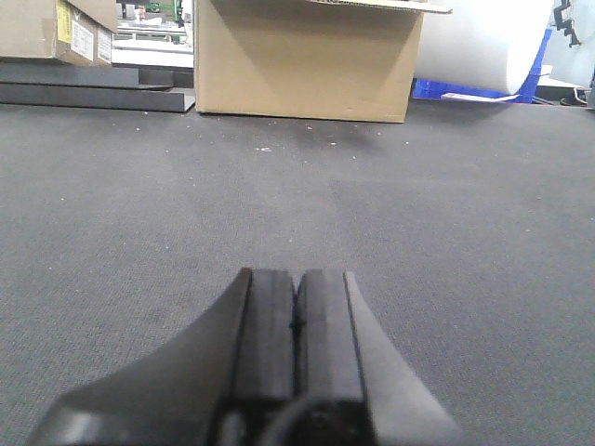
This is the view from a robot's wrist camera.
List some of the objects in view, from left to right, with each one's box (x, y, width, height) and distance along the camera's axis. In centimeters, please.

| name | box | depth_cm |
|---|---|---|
| brown cardboard box | [0, 0, 117, 65] | 89.7 |
| brown cardboard box | [195, 0, 255, 123] | 92.5 |
| blue plastic crate | [412, 28, 140, 75] | 139.9 |
| white plastic roll | [416, 0, 138, 94] | 103.8 |

